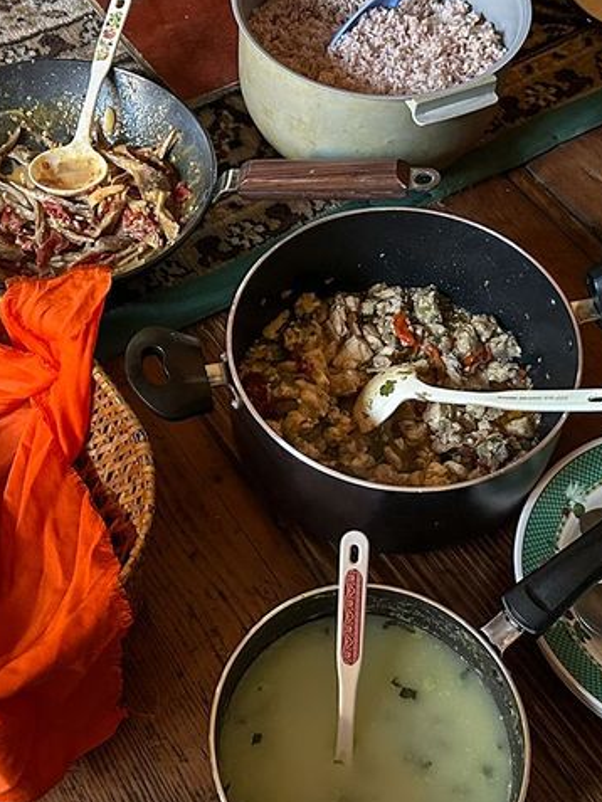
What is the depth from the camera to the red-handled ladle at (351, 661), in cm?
67.7
